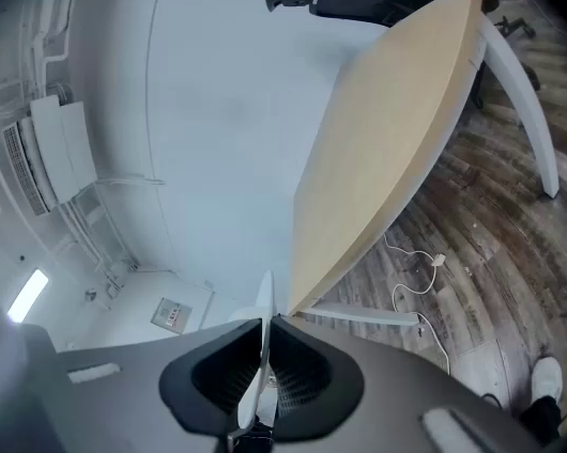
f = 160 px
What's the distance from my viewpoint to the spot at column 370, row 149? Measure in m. The depth is 0.39 m.
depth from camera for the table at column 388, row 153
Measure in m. The table at column 388, row 153 sits about 0.31 m away.
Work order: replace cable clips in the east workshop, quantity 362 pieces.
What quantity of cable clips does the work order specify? The work order specifies 362 pieces.
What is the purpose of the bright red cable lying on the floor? The cable is white, and its purpose is unclear.
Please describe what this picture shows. A tilted wide-angle view shows a room with a light wood-coloured table on white legs, a wood-patterned floor, a white cable, a pale wall and part of a gripper in the foreground.
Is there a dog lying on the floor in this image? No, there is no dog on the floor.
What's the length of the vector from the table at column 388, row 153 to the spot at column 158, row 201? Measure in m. Approximately 2.05 m.
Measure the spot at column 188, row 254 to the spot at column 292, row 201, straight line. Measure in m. I'd say 1.69 m.
